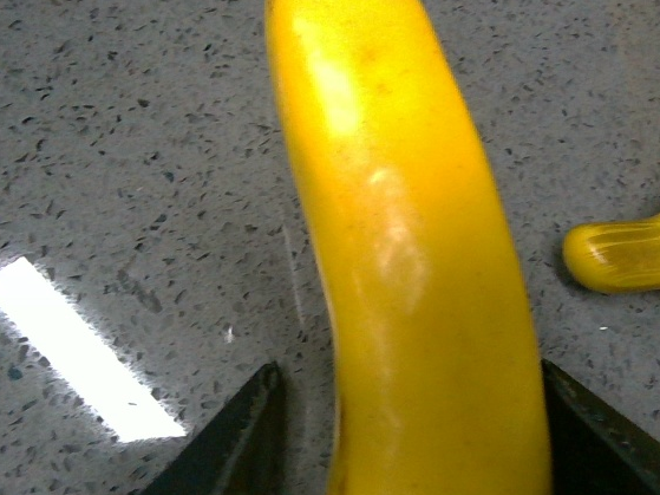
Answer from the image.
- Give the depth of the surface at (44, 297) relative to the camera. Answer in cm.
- 10.3 centimetres
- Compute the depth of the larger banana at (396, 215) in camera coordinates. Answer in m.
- 0.074 metres
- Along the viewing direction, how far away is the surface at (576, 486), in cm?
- 7.9 centimetres
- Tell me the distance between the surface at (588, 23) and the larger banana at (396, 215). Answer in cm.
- 12.3 centimetres
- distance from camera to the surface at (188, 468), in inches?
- 2.6 inches
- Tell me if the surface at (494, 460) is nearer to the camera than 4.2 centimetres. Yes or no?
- no
